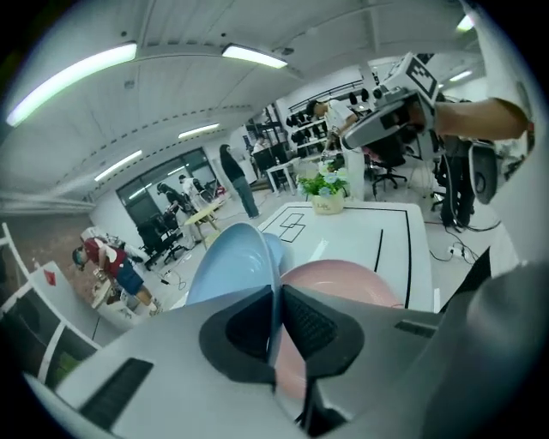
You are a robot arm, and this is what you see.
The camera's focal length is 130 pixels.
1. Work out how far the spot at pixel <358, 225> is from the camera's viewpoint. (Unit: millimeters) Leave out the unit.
371
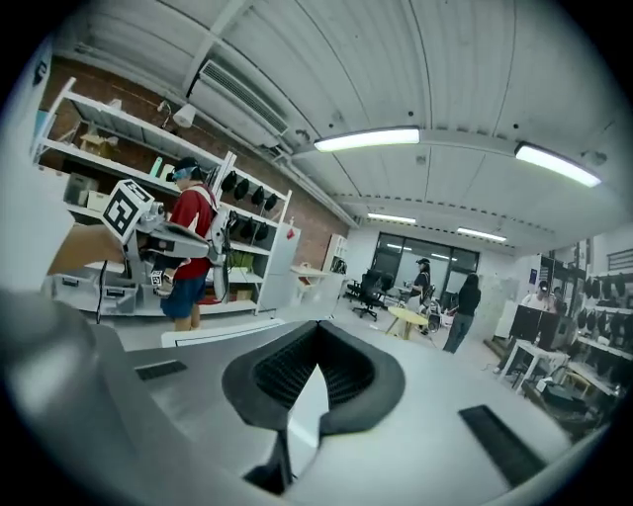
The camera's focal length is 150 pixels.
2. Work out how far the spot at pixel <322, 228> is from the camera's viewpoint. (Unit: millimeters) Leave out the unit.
4452
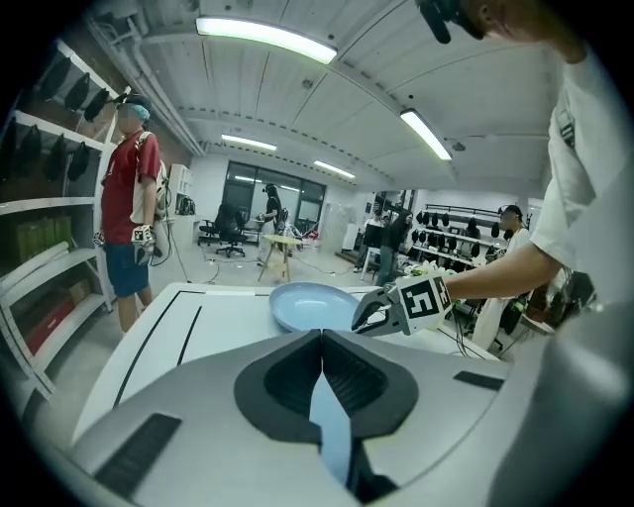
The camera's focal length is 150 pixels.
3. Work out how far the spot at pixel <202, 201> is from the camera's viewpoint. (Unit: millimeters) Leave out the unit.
3822
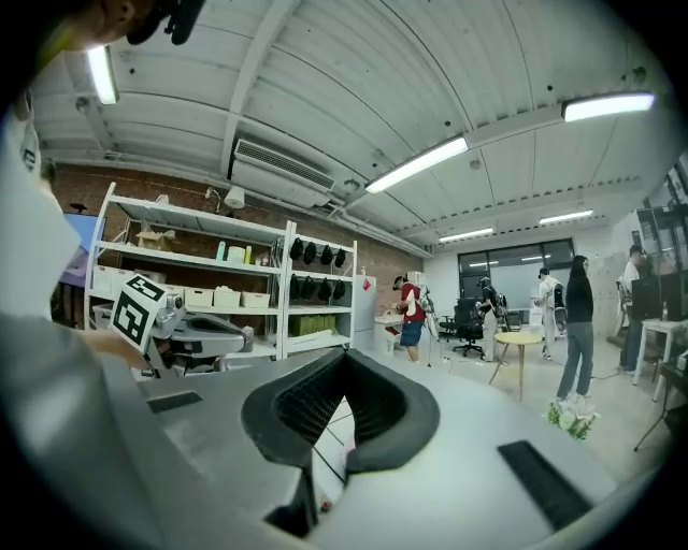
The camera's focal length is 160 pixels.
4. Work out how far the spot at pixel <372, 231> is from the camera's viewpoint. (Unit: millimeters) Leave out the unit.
3350
